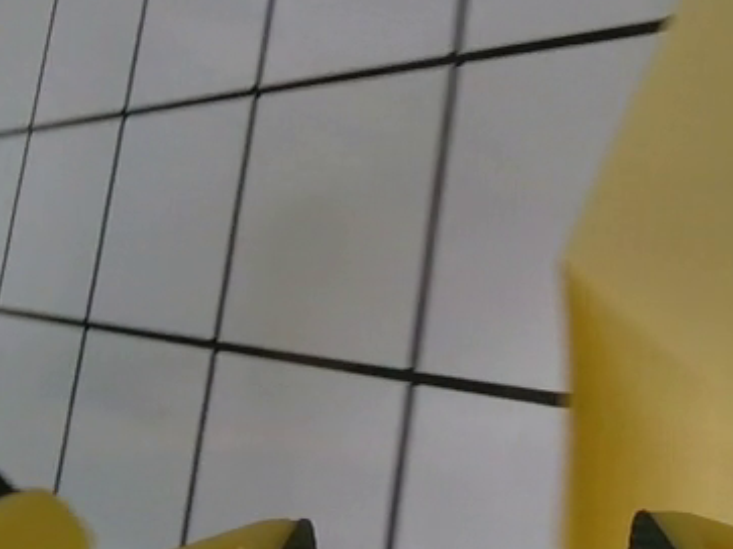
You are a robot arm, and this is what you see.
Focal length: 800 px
Input: Give me the range from the camera to point (194, 303). I need it in meters.
Output: Looks like 0.325 meters.
Input: how far away is point (316, 495) from the camera in this shot
I need it in meters.
Output: The depth is 0.261 meters.
Input: how far away is point (445, 194) from the camera in this shot
I need it in meters.
Output: Close to 0.243 meters.
Input: If I'm looking through this camera, how far away is point (507, 338)? I need it in meters.
Output: Around 0.219 meters.
